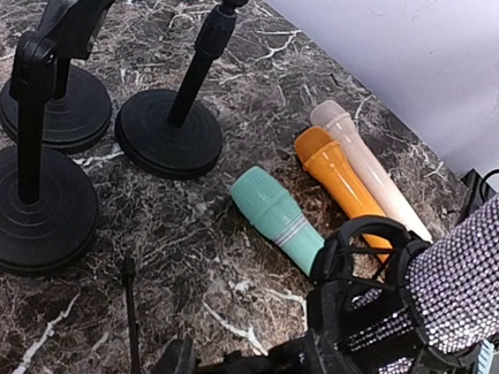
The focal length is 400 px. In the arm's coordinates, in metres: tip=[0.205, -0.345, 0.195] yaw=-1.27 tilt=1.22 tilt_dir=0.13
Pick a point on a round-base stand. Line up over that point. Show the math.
Round-base stand: pixel (182, 152)
Spot straight below the gripper: (249, 354)
Gap right in the picture ≈ 0.016 m (as if seen from straight overhead; perspective puts the point's pixel left of the landing spot)
Gap up in the picture ≈ 0.222 m
Picture right, in the arm's axes = (cos(yaw), sin(yaw)) = (cos(-1.27), sin(-1.27)) = (0.296, -0.955)
Picture up, in the arm's axes = (-sin(yaw), cos(yaw)) = (0.955, 0.296)
Move = gap right × picture right + gap up × picture up = 0.016 × (0.296, -0.955) + 0.222 × (0.955, 0.296) = (0.217, 0.050) m
Target = tip + move = (0.205, -0.345) + (0.217, 0.050) = (0.422, -0.295) m
Length of the move = √(0.217² + 0.050²) = 0.223 m
Lined up already (within 0.02 m)? 0.223 ≥ 0.02, so no
